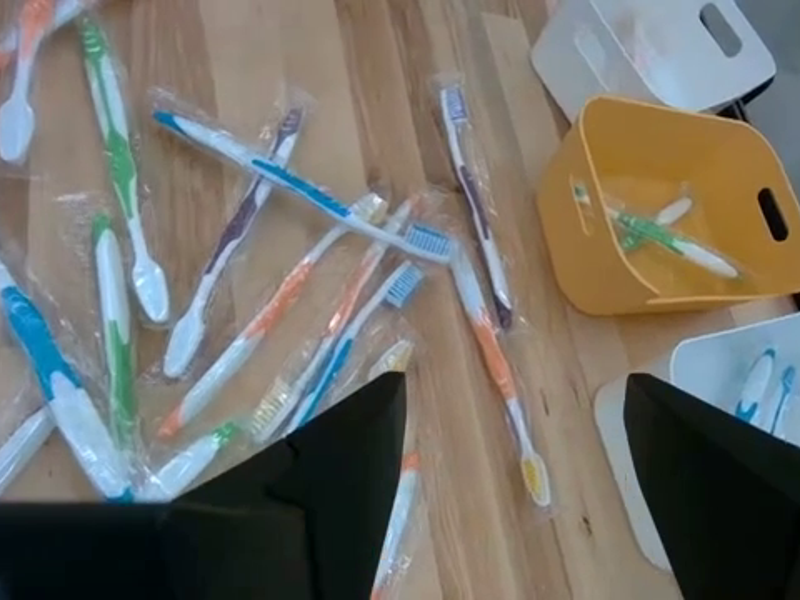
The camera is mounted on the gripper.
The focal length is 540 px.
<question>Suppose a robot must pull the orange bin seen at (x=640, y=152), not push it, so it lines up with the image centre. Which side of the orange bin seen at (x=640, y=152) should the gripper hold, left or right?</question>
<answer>left</answer>
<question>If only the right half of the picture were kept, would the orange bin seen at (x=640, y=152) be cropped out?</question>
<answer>no</answer>
